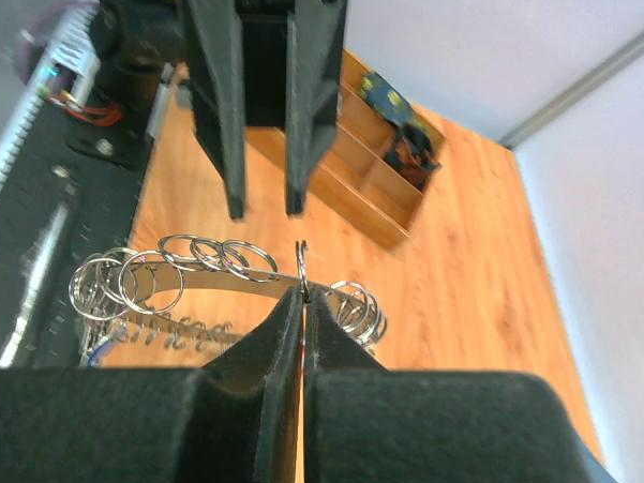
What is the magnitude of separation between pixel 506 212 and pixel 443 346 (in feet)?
1.178

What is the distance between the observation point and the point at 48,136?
418mm

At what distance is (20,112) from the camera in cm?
41.5

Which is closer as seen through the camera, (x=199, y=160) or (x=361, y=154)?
(x=199, y=160)

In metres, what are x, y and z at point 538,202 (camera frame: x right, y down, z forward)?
(0.450, -0.080, 0.859)

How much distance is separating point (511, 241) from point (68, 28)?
0.746 metres

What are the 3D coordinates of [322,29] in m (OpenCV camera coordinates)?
(0.000, -0.078, 0.152)

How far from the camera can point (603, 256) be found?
0.718 metres

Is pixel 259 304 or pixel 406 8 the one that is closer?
pixel 259 304

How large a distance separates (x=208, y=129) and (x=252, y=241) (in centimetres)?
30.6

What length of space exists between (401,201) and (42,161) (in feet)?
1.475

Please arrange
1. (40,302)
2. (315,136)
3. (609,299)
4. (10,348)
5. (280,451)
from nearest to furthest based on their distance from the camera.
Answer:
(280,451)
(315,136)
(10,348)
(40,302)
(609,299)

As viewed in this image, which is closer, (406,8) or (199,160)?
(199,160)

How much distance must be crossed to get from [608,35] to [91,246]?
35.27 inches

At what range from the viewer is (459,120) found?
915 mm

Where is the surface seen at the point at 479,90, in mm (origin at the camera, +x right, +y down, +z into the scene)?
(322, -309, 847)

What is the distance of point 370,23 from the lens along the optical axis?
0.726m

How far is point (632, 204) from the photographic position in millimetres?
698

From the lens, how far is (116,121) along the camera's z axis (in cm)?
46.0

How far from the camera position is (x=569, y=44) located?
75.8 cm

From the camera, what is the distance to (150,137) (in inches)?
18.76

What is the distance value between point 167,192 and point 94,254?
10.5cm

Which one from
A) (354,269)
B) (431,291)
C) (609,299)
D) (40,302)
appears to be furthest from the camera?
(609,299)
